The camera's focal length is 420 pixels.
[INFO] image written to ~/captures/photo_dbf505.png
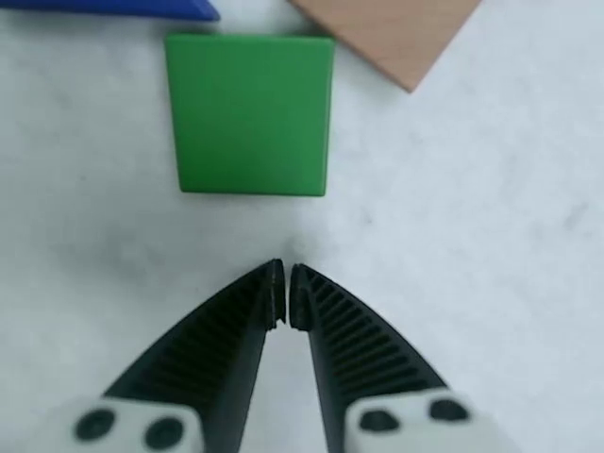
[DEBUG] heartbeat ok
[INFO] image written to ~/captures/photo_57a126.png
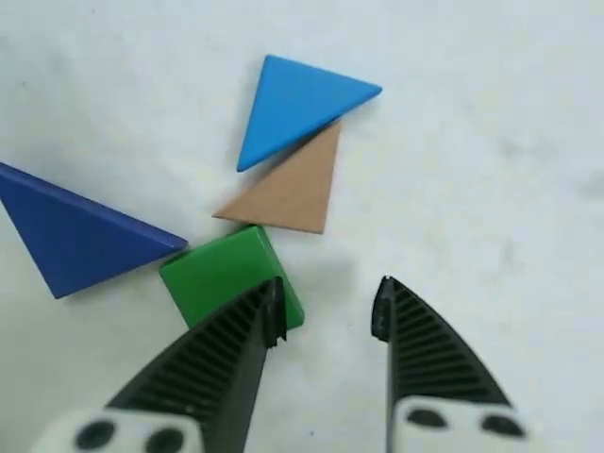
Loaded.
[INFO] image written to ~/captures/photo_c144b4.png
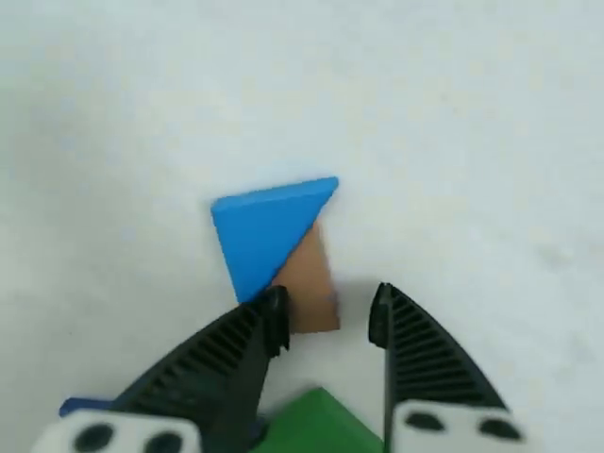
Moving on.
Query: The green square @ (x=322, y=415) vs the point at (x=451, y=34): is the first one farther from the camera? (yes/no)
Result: yes
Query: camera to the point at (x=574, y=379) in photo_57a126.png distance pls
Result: 13.8 centimetres
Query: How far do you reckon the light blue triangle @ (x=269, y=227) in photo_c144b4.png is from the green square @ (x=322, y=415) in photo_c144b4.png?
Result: 6.1 centimetres
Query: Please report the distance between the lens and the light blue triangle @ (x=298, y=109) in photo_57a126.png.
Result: 11.7 centimetres
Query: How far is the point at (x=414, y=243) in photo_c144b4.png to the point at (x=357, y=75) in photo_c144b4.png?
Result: 4.5 centimetres
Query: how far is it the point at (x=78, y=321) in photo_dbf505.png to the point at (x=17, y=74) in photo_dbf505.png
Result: 7.1 centimetres
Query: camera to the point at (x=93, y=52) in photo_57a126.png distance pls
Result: 13.0 centimetres
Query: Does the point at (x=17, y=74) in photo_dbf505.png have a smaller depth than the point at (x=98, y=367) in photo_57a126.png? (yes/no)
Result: yes
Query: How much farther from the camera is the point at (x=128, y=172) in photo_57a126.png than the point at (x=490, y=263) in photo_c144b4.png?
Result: 2.4 centimetres
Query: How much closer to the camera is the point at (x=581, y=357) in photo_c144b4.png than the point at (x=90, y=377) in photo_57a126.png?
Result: 3.5 centimetres
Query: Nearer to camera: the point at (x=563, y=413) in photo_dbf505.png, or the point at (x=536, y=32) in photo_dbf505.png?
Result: the point at (x=536, y=32) in photo_dbf505.png
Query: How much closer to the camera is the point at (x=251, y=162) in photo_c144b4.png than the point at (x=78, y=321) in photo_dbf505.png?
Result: 2.1 centimetres
